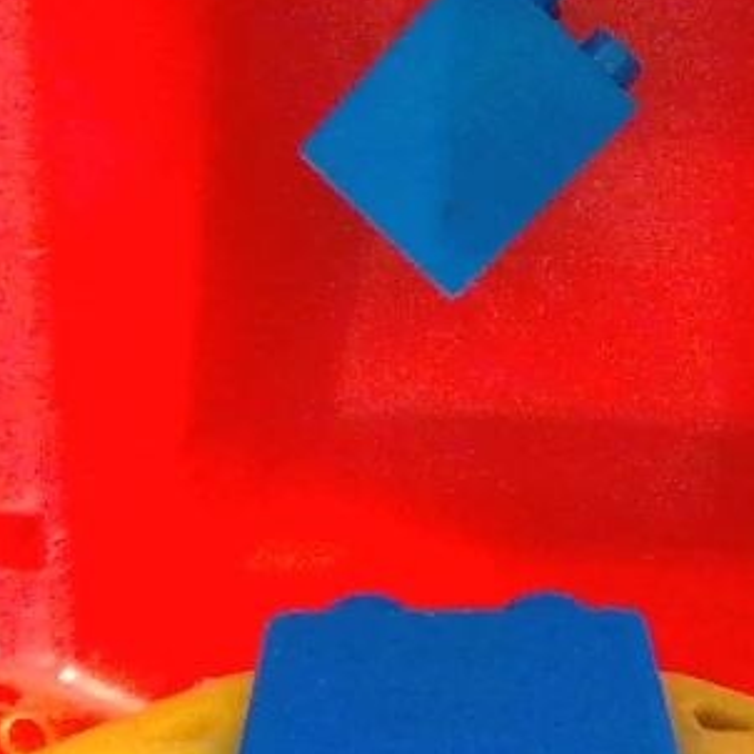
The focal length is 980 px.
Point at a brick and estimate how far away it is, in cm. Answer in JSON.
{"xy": [468, 123], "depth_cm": 13.9}
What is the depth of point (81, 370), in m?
0.113
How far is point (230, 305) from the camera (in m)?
0.171
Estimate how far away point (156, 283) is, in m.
0.135
